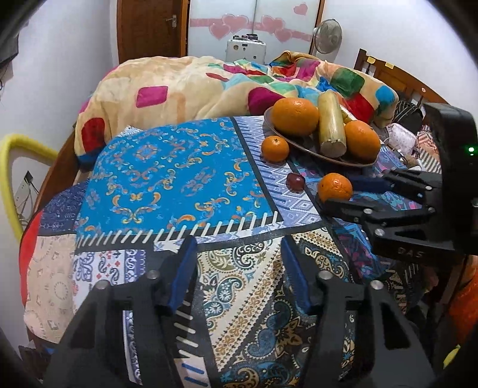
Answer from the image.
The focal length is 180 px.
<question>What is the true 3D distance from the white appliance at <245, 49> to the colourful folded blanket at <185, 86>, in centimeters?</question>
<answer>131.1 centimeters</answer>
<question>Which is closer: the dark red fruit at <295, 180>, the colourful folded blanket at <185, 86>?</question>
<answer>the dark red fruit</answer>
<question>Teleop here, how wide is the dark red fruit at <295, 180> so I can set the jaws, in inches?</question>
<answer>0.8 inches</answer>
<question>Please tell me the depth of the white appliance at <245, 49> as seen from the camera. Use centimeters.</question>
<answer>128.1 centimeters</answer>
